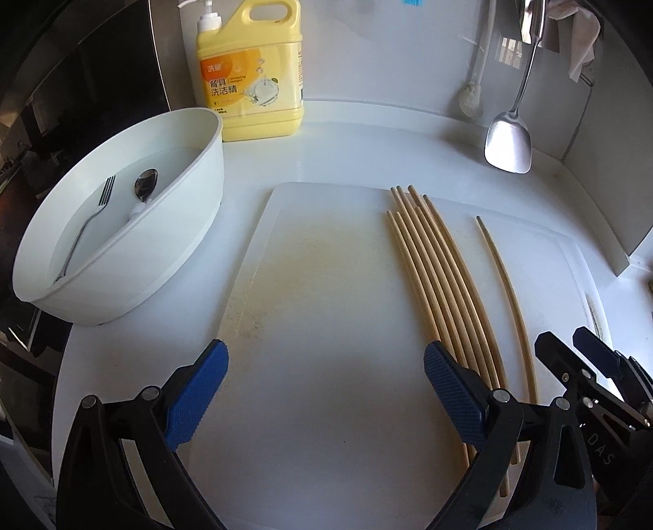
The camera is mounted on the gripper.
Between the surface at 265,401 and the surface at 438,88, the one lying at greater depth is the surface at 438,88.
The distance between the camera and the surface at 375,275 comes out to 173 mm.
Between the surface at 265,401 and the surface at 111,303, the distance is 132 mm.
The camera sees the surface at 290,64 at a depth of 228 mm.
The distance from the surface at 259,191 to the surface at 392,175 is 148 mm.
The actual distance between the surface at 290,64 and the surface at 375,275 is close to 278 mm.
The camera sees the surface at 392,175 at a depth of 264 mm.
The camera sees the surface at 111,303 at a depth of 131 mm.
